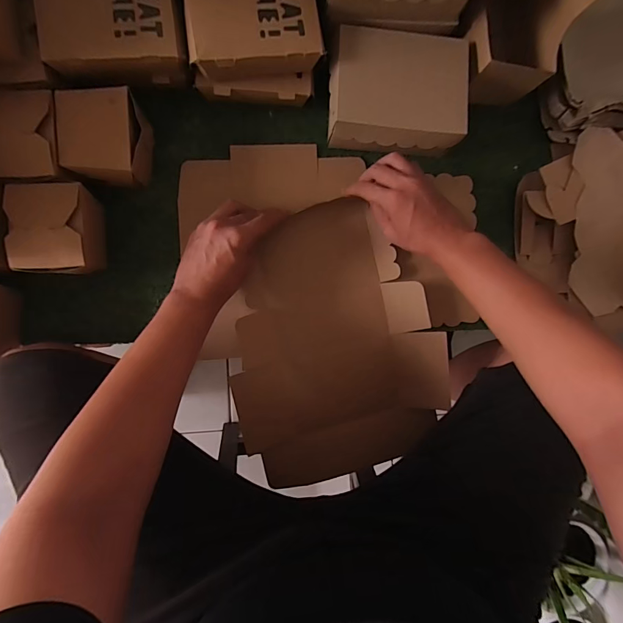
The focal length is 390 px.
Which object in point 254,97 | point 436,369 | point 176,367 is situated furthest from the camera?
point 436,369

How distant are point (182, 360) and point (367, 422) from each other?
31.8 cm

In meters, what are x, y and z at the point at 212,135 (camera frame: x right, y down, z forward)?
(-0.139, -0.248, 0.551)

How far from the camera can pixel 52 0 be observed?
1.372 feet

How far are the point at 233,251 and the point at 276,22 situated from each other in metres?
0.263

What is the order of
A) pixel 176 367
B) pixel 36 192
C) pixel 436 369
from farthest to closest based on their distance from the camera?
1. pixel 436 369
2. pixel 36 192
3. pixel 176 367

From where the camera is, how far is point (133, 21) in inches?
16.88

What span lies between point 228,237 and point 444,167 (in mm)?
343

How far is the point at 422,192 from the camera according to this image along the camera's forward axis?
46.6 centimetres

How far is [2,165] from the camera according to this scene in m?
0.439

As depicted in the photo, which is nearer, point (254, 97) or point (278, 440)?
point (254, 97)

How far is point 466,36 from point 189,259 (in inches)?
18.23

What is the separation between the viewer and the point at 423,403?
0.577 m

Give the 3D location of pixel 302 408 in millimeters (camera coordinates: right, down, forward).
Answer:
(-14, 145, 583)

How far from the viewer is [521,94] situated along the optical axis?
54.9cm

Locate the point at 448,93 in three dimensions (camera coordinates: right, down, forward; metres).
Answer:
(0.173, -0.276, 0.494)

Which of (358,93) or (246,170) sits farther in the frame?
(246,170)

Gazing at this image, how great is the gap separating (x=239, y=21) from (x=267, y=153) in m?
0.154

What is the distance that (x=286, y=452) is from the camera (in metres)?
0.580

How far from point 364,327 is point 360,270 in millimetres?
83

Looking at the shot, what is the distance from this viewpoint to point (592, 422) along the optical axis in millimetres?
330

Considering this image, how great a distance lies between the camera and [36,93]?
0.444 meters

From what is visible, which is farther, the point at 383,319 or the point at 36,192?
the point at 383,319
